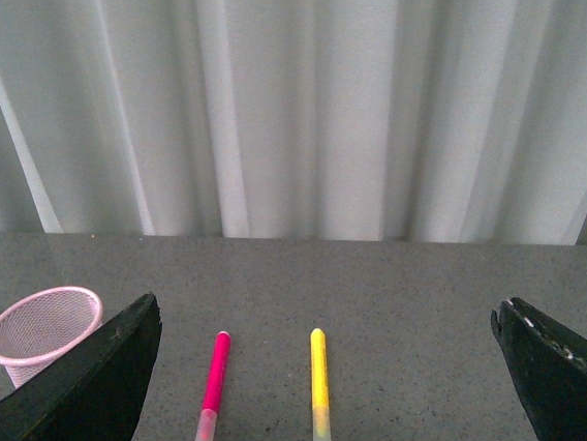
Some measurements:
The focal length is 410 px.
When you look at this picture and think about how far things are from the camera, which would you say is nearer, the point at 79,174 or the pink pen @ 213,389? The pink pen @ 213,389.
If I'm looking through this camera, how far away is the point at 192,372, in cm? 42.4 centimeters.
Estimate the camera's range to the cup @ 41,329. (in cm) 37.7 centimeters.
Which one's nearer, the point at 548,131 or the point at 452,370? The point at 452,370.
